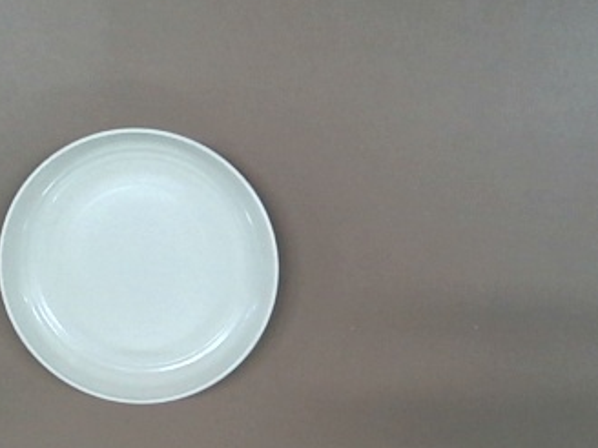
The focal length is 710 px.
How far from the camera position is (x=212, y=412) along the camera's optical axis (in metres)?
0.53

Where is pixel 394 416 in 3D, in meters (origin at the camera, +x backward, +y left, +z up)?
(-0.543, -0.073, -0.149)

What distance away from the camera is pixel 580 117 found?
52.9cm

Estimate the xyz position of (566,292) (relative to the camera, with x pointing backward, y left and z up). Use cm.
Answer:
(-54.4, -19.7, -5.2)

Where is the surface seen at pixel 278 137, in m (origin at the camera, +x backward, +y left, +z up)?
(-0.511, 0.016, 0.061)

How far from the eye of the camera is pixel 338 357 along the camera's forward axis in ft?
1.75

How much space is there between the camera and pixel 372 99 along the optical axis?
1.687 ft

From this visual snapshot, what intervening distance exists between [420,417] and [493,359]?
71mm

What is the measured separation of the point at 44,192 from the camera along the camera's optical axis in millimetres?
484

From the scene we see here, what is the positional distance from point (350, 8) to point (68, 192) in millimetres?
234

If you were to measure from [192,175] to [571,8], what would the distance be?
28.4 cm

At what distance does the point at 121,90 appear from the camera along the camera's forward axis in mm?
497

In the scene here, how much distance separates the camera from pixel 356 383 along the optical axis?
537 mm

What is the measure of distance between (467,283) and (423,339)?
0.05m

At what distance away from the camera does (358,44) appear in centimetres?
50.9

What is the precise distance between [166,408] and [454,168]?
0.914 feet

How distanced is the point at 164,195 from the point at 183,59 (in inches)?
3.76

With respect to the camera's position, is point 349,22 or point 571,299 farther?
point 571,299

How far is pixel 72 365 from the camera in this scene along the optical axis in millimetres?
501

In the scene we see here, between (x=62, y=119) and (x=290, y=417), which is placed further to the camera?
(x=290, y=417)
